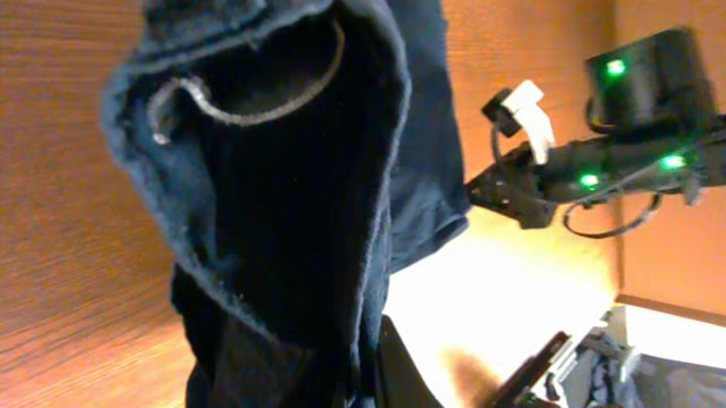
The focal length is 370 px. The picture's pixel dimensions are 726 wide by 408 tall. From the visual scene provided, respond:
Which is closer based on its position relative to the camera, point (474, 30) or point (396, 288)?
point (396, 288)

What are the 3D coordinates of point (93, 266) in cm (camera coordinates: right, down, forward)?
(-17.1, 3.9, 23.0)

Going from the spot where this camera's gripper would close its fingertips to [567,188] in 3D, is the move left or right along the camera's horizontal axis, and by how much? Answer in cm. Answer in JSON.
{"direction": "right", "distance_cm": 19.0}

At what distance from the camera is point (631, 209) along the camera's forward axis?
0.835 m

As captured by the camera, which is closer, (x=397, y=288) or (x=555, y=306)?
(x=397, y=288)

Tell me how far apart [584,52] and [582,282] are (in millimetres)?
446

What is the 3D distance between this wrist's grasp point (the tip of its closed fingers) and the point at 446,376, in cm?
42.5

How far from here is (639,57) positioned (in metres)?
0.279

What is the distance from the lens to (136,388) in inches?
9.76

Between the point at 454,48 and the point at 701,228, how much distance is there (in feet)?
2.423

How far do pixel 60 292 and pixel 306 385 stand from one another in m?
0.238

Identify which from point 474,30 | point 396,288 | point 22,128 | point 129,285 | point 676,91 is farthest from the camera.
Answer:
point 474,30

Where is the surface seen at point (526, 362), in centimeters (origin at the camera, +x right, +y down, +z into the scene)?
(26.6, 25.8, 59.8)

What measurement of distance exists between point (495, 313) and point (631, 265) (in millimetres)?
584

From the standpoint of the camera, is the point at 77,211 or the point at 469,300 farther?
the point at 469,300

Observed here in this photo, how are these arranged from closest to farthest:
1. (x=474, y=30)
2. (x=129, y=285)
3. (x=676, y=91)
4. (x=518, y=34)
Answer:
(x=129, y=285)
(x=676, y=91)
(x=474, y=30)
(x=518, y=34)

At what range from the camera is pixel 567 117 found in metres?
0.651

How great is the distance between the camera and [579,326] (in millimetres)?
728

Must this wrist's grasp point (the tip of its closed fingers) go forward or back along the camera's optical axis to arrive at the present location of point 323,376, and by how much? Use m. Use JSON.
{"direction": "back", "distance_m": 0.032}

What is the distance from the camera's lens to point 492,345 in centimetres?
53.0

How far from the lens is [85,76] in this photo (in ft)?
0.735

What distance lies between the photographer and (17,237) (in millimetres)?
208

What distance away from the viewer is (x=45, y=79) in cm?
21.3

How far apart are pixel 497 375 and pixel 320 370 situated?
565 millimetres

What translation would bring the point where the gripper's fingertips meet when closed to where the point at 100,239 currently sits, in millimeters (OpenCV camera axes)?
(-167, -11, 137)

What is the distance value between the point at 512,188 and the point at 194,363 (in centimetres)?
32.3

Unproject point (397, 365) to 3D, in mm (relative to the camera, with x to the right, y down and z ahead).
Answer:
(6, 29, 67)
